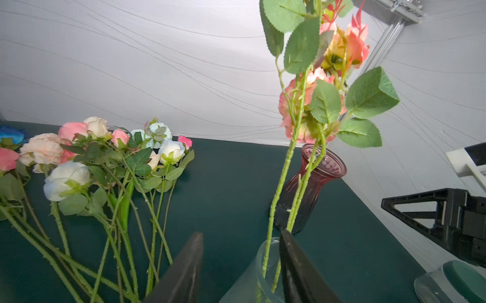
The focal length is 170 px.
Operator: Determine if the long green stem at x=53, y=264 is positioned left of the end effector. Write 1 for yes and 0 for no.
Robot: 1
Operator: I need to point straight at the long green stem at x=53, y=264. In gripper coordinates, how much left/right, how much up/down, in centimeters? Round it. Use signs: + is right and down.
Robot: -31, 20
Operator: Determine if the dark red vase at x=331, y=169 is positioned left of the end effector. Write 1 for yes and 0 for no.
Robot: 0
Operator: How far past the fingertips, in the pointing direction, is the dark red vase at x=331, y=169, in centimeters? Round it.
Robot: 24
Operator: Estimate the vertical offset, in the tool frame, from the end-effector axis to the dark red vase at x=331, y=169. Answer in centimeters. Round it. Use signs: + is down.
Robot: 12
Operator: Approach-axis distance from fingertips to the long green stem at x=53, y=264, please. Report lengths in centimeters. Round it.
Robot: 10
